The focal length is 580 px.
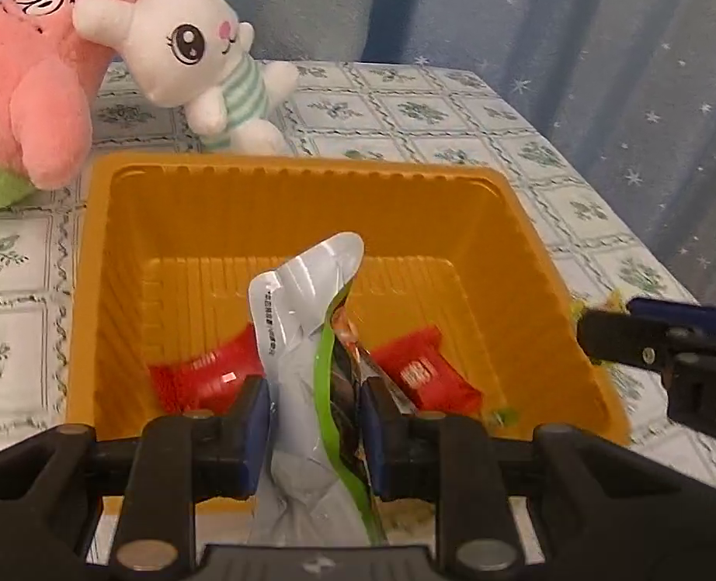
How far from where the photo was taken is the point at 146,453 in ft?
0.274

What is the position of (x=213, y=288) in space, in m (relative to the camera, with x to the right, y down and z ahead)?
(-0.088, -0.001, 0.347)

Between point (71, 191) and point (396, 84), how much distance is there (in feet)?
1.240

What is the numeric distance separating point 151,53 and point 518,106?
2.055ft

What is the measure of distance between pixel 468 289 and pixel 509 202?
66 millimetres

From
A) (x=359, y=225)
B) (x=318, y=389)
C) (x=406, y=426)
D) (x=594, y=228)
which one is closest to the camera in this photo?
(x=406, y=426)

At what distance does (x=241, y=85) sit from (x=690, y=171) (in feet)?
2.457

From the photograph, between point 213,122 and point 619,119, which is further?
point 619,119

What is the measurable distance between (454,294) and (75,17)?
0.315m

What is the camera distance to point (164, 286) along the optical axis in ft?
1.109

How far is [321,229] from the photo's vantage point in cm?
37.2

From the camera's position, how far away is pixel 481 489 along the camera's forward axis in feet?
0.258

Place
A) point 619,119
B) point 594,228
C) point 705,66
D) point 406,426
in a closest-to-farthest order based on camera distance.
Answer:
point 406,426, point 594,228, point 705,66, point 619,119

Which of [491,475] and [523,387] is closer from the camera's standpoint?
[491,475]

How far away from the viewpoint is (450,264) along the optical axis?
0.410 metres

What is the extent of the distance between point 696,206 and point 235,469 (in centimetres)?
120.3

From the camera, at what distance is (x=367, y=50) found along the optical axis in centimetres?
70.5

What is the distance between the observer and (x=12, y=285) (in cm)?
31.3

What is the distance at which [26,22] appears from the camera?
12.04 inches

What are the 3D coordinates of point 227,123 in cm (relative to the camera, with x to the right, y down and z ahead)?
(-9.5, -12.3, 40.8)

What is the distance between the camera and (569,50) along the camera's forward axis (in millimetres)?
745

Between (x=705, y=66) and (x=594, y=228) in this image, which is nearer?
(x=594, y=228)

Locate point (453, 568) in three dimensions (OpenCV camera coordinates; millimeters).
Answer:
(12, 33, 62)
